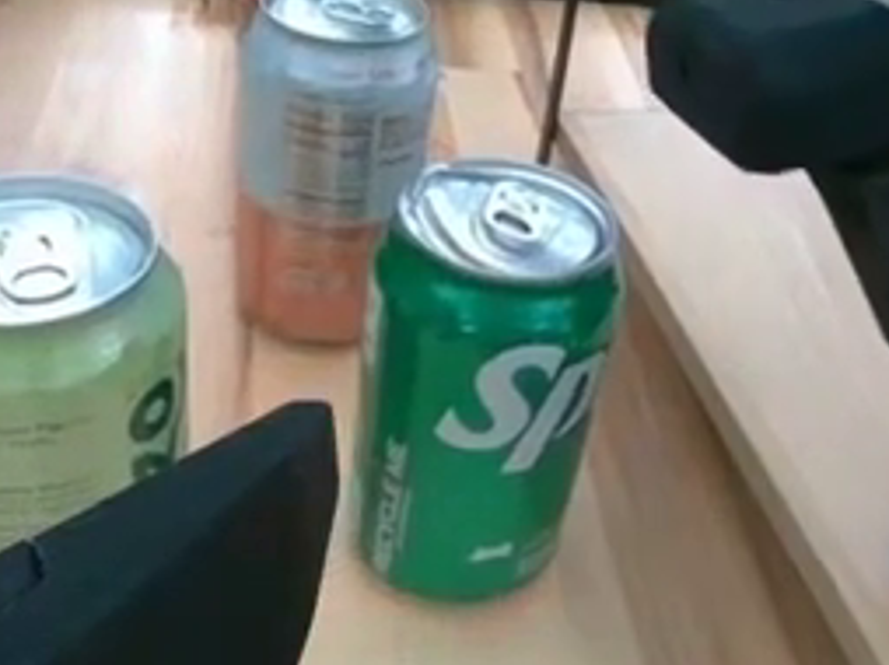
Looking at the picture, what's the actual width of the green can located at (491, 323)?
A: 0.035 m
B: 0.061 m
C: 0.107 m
B: 0.061 m
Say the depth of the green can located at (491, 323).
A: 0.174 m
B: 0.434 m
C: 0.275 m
C: 0.275 m
